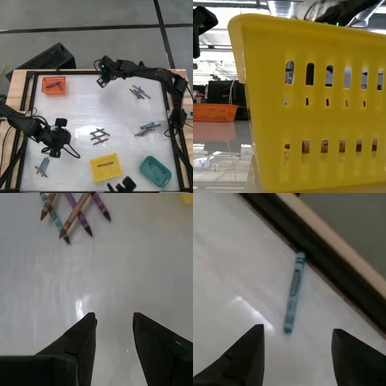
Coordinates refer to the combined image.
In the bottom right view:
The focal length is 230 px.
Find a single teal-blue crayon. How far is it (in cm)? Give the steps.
Pixel: (292, 302)
Edges: (286, 334), (302, 252)
Span in the image = sqrt((302 - 286)^2 + (334 - 252)^2) = 84 px
Physical span ≈ 9.5 cm
Distance = focal length * physical span / span in the image = 230 * 9.5 / 84 = 26.0 cm
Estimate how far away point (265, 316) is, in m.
0.251
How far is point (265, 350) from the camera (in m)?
0.242
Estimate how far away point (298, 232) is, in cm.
26.0
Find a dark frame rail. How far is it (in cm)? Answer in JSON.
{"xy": [333, 262], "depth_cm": 25.0}
